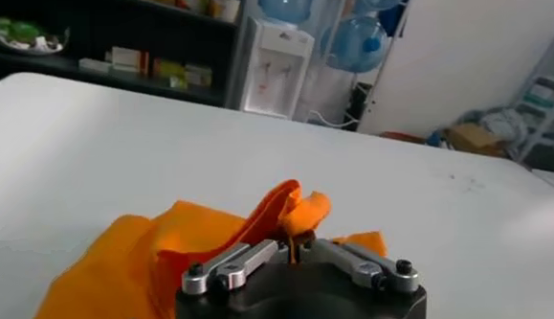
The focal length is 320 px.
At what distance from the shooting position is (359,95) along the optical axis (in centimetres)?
195.3

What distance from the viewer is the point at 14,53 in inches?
55.31

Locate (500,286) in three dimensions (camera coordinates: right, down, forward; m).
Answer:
(0.287, 0.163, 0.405)

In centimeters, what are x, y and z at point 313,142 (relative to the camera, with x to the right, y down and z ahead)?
(7.2, -3.4, 63.1)

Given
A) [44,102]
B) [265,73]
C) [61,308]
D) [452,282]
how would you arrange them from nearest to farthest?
[61,308] < [452,282] < [44,102] < [265,73]

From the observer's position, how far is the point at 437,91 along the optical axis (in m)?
2.206

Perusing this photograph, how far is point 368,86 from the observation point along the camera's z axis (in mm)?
1930

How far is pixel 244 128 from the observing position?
600mm

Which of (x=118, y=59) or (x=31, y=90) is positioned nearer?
(x=31, y=90)

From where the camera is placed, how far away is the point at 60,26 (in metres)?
1.588

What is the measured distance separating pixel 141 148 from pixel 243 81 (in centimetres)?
118.9

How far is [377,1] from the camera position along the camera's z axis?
4.863 ft

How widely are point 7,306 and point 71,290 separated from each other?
0.049m

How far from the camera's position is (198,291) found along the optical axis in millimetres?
154

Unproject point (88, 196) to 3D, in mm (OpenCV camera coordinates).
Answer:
(-208, 41, 343)

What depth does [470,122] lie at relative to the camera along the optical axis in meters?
2.382

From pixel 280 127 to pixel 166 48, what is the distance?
1.351 m

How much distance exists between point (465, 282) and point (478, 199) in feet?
0.911

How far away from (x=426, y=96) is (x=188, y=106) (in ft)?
6.652

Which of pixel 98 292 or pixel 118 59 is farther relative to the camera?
pixel 118 59

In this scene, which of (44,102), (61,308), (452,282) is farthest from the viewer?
(44,102)

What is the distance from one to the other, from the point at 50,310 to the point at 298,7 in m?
1.546

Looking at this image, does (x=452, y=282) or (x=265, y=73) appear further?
(x=265, y=73)
